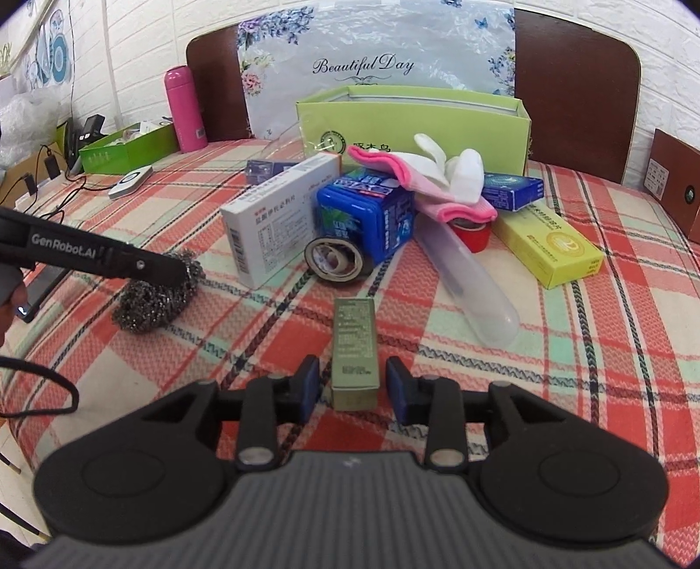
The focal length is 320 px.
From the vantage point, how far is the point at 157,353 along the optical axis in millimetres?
185

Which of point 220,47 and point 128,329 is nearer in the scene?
point 128,329

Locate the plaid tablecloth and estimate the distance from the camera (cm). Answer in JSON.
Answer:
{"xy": [569, 342], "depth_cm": 17.5}

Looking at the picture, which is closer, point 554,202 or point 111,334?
point 111,334

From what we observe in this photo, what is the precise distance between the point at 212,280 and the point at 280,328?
83 mm

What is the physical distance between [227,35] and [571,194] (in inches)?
25.74

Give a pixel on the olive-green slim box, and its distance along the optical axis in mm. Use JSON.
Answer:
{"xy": [354, 351], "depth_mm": 140}

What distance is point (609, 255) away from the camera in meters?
0.241

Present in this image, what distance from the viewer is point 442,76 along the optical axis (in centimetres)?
40.7

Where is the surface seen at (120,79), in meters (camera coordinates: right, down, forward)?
(-0.674, -0.598, 0.628)

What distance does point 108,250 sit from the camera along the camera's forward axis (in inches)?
4.77

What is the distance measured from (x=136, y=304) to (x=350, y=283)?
154 millimetres

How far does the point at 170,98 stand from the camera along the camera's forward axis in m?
0.520

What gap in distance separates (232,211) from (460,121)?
0.827ft

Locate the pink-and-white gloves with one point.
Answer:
[432,176]

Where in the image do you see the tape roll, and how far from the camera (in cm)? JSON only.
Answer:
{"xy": [334, 258], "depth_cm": 23.0}

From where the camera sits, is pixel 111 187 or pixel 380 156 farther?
pixel 111 187

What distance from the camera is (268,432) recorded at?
0.214 ft

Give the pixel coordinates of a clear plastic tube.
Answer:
(467,279)

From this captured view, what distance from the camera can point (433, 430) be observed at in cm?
6.7

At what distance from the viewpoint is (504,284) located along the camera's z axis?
0.727ft

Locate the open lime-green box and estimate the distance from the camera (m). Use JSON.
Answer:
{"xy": [416, 126], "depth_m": 0.324}

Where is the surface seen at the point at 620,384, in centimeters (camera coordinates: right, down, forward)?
(16.8, 6.3, 14.3)
